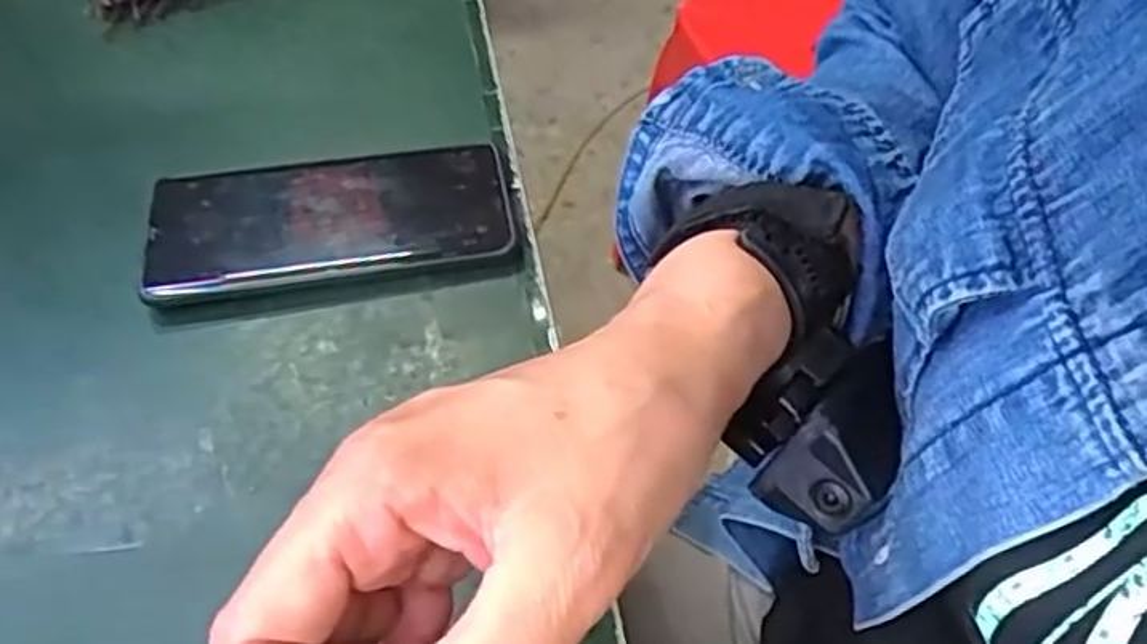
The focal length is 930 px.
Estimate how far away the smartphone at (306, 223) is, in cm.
42.8
